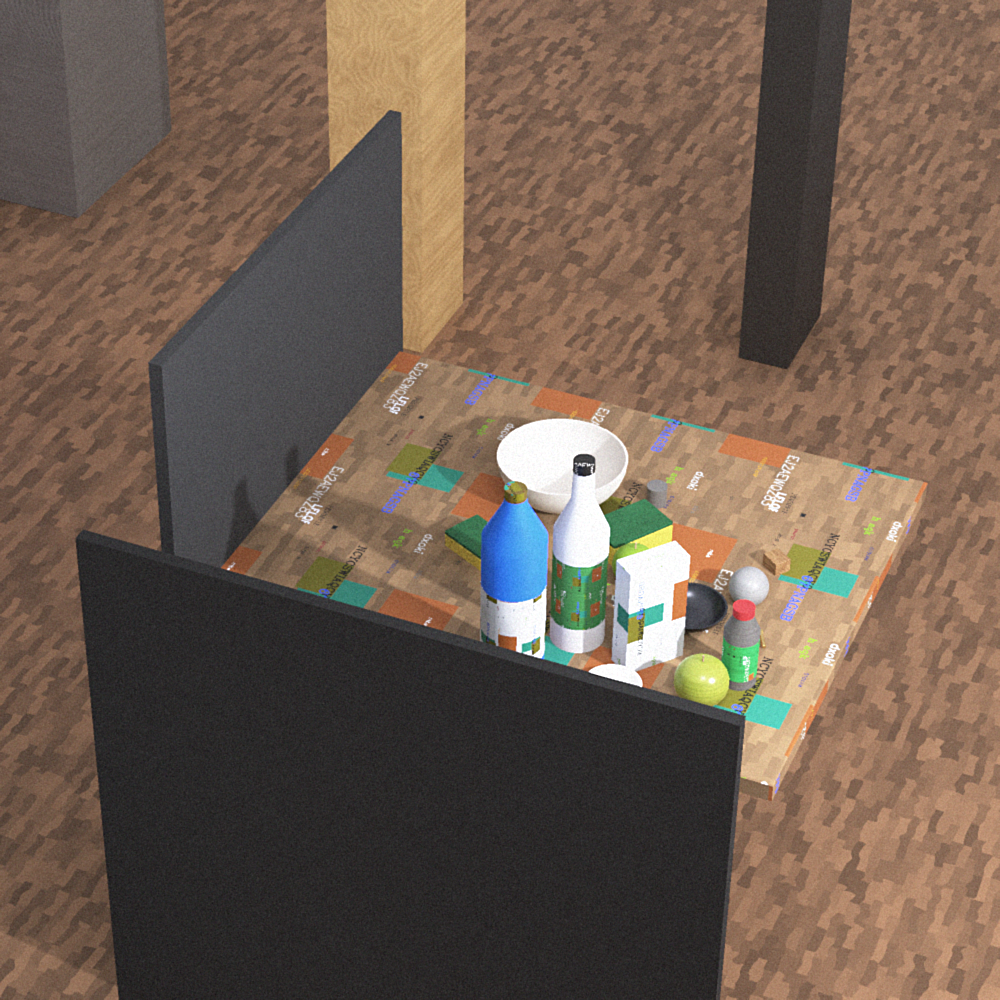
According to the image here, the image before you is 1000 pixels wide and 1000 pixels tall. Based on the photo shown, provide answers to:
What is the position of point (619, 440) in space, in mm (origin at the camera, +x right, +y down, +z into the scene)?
(177, -88, 4122)

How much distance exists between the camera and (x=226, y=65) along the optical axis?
22.844 feet

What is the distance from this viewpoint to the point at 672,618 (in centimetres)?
378.1

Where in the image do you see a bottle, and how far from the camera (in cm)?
[579, 565], 374.3 cm

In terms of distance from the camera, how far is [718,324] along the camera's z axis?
6038mm

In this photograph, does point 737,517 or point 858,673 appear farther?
point 858,673

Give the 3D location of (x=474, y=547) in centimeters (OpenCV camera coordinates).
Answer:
(-3.7, 6.8, 397.8)

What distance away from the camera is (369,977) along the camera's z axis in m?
3.813

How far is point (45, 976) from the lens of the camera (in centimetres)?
445.5

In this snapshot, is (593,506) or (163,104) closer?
(593,506)

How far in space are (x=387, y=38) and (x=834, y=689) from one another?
1578 mm

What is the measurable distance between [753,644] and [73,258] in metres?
2.893

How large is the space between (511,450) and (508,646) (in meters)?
0.500

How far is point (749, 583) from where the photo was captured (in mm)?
3886

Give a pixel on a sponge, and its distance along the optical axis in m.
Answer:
[638, 527], 4.002 m

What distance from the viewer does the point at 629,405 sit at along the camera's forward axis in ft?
18.970

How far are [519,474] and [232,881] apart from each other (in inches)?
29.96

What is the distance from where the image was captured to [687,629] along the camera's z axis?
3842mm

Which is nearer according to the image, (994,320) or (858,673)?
(858,673)
